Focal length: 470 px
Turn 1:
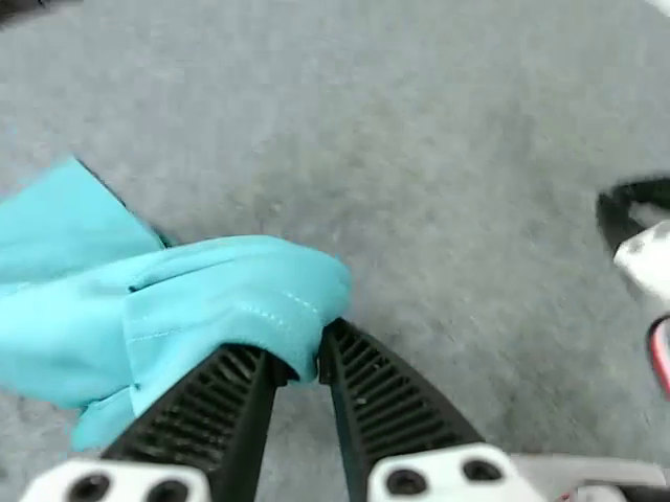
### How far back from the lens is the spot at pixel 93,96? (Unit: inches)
16.7

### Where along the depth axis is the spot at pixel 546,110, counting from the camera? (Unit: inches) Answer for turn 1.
17.2

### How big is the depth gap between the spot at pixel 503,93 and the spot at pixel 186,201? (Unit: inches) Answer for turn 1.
2.3

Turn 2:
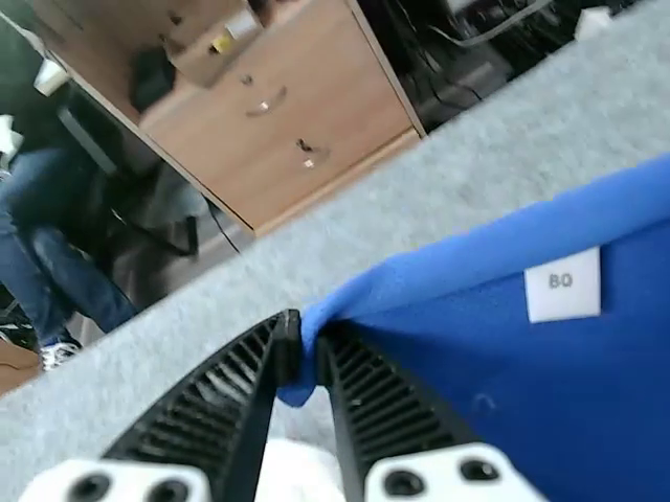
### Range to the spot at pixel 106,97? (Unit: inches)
44.7

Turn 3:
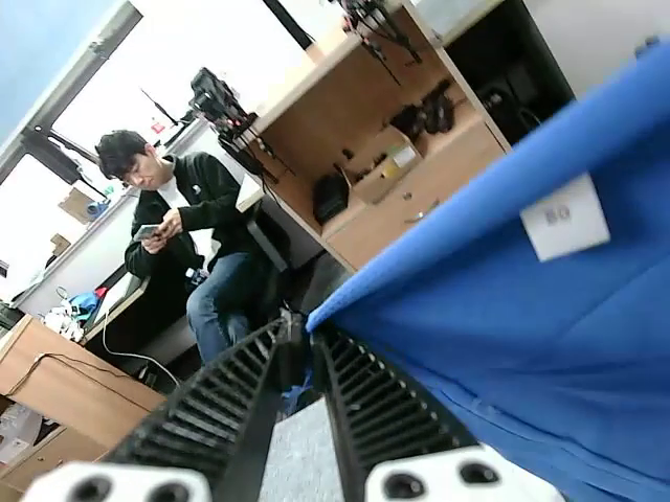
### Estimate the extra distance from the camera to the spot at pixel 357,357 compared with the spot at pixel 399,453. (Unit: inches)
1.1

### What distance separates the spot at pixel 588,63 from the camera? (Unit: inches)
69.1

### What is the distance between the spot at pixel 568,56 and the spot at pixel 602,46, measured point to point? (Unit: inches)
5.0

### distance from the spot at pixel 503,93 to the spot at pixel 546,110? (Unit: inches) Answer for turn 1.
1.7

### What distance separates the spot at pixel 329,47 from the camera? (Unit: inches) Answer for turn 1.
18.0

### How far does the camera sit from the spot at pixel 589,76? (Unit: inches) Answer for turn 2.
13.0

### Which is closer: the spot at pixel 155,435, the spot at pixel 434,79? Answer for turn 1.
spot at pixel 155,435

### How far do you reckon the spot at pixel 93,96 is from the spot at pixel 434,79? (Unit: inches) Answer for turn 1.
12.1

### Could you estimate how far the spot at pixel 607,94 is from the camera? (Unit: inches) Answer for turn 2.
12.3

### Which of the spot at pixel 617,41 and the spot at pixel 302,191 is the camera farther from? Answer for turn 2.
spot at pixel 302,191

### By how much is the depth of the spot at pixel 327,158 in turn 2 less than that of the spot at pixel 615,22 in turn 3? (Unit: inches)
11.6

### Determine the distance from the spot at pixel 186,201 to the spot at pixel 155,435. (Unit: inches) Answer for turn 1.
12.4

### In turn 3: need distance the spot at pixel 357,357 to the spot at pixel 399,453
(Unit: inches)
1.2

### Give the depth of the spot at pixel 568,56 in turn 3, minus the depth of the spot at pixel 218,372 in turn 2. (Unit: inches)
66.0

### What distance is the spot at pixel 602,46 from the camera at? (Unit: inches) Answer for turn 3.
65.7

